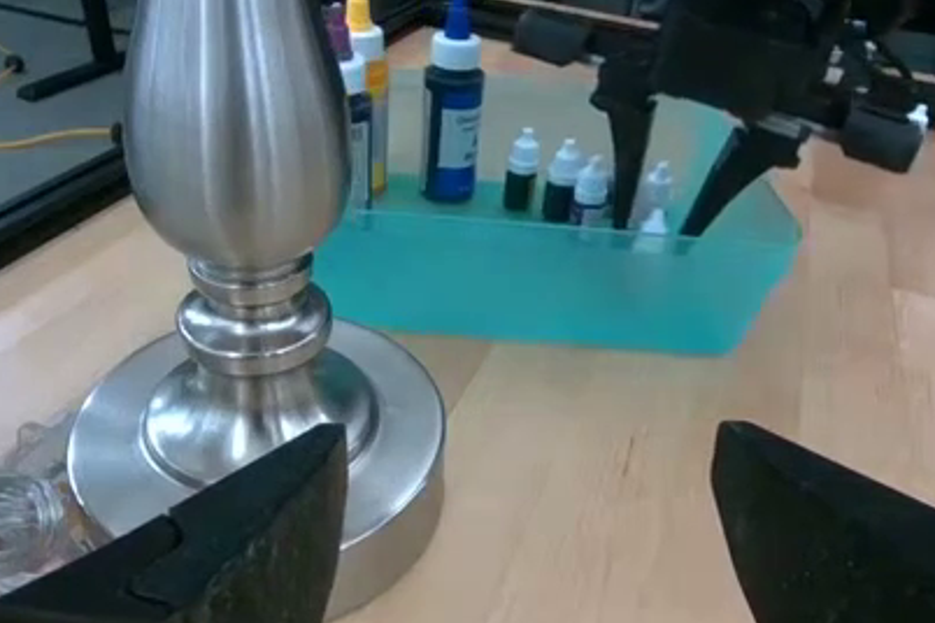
Depth to the green tray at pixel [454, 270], please.
Options: 334 mm | 573 mm | 114 mm | 195 mm
334 mm

In the approach direction, what's the distance between the fingertips and the tall blue bottle at pixel [454, 73]?
Options: 557 mm | 346 mm | 1445 mm | 897 mm
346 mm

to point at the tall blue bottle at pixel [454, 73] how must the gripper move in left right and up down
Options: 20 mm to the left / 46 mm down | 20 mm to the left / 46 mm up
20 mm to the left / 46 mm up

Relative to my gripper, is the green tray on the left or the right?
Options: left | right
left

